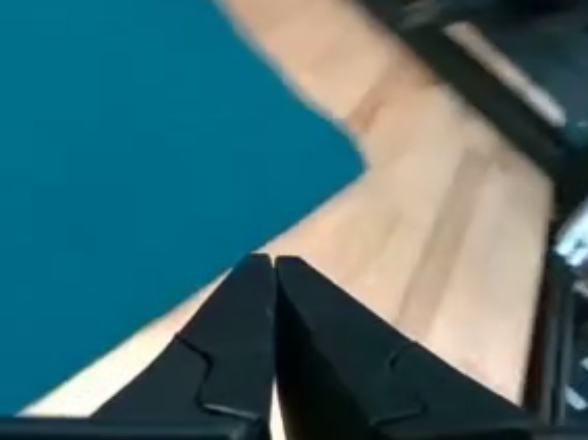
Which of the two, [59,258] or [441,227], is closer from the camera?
[59,258]

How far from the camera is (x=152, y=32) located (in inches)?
16.74

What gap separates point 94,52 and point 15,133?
0.091 m

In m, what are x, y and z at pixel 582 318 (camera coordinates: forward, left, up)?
(0.702, -0.276, -0.094)

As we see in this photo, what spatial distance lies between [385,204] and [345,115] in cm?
8.2

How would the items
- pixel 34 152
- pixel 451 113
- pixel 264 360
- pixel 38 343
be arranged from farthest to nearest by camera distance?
pixel 451 113 > pixel 34 152 > pixel 38 343 > pixel 264 360

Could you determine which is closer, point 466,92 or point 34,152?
point 34,152

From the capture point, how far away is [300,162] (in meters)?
0.441

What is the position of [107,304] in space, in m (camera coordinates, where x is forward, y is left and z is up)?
(0.292, 0.083, -0.037)

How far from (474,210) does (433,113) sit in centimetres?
10.8

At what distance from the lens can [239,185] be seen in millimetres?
392

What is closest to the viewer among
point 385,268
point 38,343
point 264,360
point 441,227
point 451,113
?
point 264,360

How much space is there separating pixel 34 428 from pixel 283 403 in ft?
0.205

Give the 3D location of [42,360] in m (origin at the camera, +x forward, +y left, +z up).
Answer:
(0.259, 0.099, -0.055)

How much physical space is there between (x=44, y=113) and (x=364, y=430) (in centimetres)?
30.7

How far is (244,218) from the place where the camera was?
377 millimetres

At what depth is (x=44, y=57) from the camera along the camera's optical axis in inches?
13.85

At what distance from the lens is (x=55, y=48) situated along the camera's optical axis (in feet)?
1.180

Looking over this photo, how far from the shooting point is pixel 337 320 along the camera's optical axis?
83 millimetres

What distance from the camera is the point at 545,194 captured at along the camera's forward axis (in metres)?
0.642

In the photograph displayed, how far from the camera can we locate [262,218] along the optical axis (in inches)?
15.22

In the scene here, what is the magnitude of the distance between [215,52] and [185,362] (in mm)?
410

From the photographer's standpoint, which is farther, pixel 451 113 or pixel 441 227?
pixel 451 113
